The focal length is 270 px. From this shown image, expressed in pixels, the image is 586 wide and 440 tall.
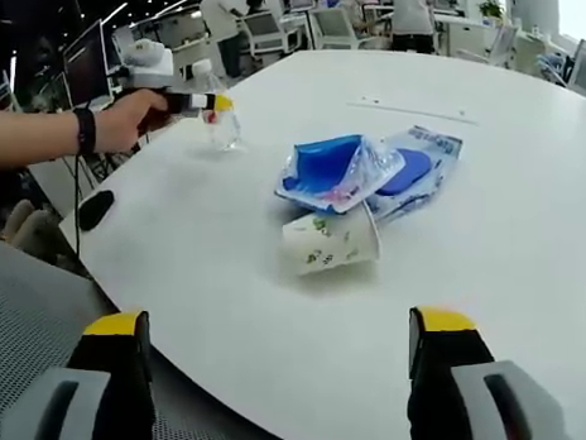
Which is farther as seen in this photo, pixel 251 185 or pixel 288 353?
pixel 251 185

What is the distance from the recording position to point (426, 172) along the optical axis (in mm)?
331

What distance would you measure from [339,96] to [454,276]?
49.0cm

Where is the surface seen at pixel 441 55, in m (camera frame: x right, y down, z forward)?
(1.641, -1.723, 2.151)

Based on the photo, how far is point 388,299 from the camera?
0.763 ft

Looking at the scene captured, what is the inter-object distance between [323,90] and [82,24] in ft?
19.62

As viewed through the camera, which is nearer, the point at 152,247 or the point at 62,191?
the point at 152,247

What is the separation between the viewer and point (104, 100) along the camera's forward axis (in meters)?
0.54

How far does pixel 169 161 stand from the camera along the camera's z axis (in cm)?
50.3

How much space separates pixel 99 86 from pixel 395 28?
246.3cm

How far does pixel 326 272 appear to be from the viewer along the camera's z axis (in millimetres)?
267

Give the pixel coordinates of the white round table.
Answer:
(527, 230)

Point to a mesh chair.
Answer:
[6,330]

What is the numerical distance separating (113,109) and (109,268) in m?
0.23

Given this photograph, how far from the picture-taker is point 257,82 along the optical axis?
77.9 centimetres

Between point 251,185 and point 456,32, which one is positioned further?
point 456,32

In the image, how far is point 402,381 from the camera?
17.7 centimetres

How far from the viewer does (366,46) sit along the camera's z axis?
2.03 metres

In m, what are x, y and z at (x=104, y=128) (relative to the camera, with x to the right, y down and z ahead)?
(-0.243, -0.114, 0.267)
